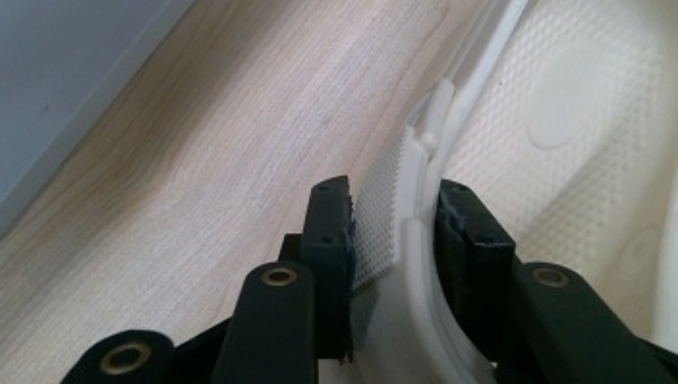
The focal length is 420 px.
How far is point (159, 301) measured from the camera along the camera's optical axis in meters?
0.165

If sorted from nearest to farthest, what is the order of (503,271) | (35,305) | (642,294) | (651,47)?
(503,271) < (642,294) < (651,47) < (35,305)

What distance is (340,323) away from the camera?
3.23 inches

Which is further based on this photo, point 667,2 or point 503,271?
point 667,2

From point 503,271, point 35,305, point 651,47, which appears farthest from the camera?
point 35,305

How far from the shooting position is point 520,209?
0.471 ft

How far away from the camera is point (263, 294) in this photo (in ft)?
0.228

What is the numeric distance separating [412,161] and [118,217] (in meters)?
0.130

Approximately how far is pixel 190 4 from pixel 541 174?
0.518ft

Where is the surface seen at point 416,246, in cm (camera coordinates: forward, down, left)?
(8.5, 1.1, -1.6)

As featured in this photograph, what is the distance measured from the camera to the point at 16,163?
0.160m

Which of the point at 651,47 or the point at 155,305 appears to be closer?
the point at 651,47

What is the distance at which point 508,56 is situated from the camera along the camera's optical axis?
136 mm

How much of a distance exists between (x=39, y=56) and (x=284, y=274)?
0.521 feet

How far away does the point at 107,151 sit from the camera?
17.3 cm

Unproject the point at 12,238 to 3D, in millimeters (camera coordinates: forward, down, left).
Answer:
(166, 18, 129)

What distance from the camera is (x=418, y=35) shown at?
0.617 ft

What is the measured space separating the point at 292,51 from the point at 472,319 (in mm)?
141

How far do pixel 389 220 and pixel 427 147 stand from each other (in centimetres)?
2.0

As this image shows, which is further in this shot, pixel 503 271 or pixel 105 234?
pixel 105 234

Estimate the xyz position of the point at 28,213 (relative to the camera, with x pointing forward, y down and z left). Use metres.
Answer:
(0.167, 0.009, 0.123)

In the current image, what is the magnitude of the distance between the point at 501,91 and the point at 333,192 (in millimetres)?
72

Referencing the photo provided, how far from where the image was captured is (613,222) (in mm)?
133
